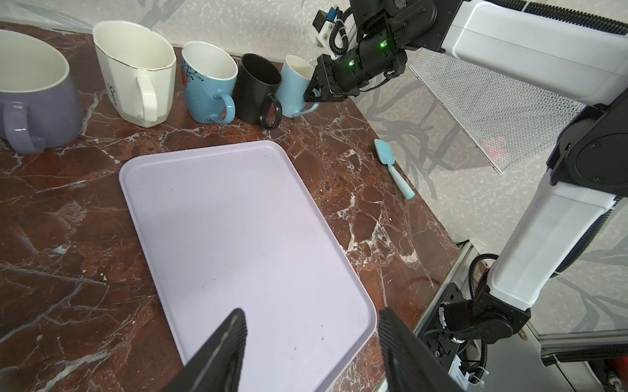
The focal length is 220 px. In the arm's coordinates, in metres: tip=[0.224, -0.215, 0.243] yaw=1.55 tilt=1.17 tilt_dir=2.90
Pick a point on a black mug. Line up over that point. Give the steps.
Black mug: pixel (258, 82)
Going straight down, the gripper lands at: (216, 356)
Error right in the picture ≈ -0.039 m, after correcting for the viewing angle (in raw pixels, the point is right of the landing spot)
Error up in the picture ≈ 0.374 m
Picture right, in the arm's axes = (cos(yaw), sin(yaw)) = (cos(1.55), sin(1.55)) = (0.021, 1.000)
Picture up, in the arm's axes = (-sin(yaw), cos(yaw)) = (-1.000, 0.021)
Move = error right × picture right + error up × picture up = -0.039 × (0.021, 1.000) + 0.374 × (-1.000, 0.021) = (-0.375, -0.031) m
New position = tip + move = (0.224, -0.215) + (-0.375, -0.031) = (-0.151, -0.246) m
Length of the move = √((-0.375)² + (-0.031)²) = 0.376 m
Lined up before the move (within 0.02 m)? 0.376 ≥ 0.02, so no
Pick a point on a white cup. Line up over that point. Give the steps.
White cup: pixel (136, 53)
Going straight down, the gripper lands at: (216, 356)
Error right in the picture ≈ -0.204 m
Error up in the picture ≈ 0.322 m
Picture right, in the arm's axes = (cos(yaw), sin(yaw)) = (cos(1.55), sin(1.55)) = (0.021, 1.000)
Picture up, in the arm's axes = (-sin(yaw), cos(yaw)) = (-1.000, 0.021)
Move = error right × picture right + error up × picture up = -0.204 × (0.021, 1.000) + 0.322 × (-1.000, 0.021) = (-0.326, -0.197) m
New position = tip + move = (0.224, -0.215) + (-0.326, -0.197) = (-0.102, -0.412) m
Length of the move = √((-0.326)² + (-0.197)²) = 0.381 m
Lined up before the move (within 0.02 m)? 0.381 ≥ 0.02, so no
